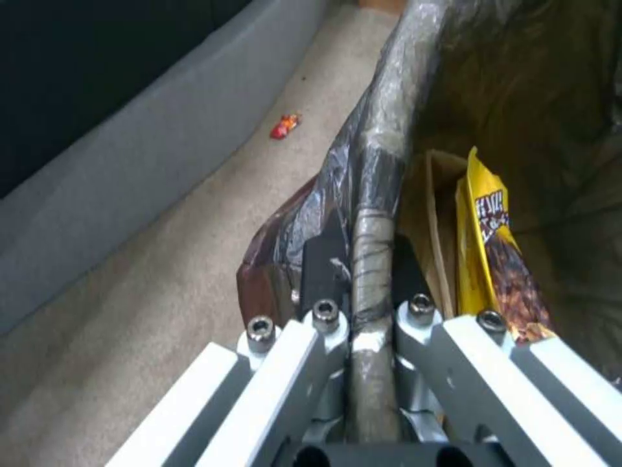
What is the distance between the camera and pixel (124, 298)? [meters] 0.505 m.
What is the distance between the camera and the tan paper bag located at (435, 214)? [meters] 0.214 m.
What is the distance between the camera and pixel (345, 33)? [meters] 1.010 m.
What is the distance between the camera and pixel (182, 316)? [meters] 0.491 m.
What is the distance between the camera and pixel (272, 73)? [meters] 0.733 m.
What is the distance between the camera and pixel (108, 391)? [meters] 0.430 m.
